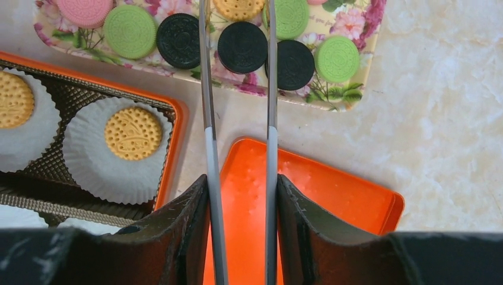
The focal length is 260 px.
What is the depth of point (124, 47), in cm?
22.2
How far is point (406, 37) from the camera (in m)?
0.268
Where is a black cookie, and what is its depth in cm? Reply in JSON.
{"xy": [241, 41], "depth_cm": 22.9}
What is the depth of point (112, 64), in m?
0.231
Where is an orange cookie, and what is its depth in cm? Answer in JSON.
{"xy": [133, 130], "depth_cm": 22.7}
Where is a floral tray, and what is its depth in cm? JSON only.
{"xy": [348, 18], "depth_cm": 25.3}
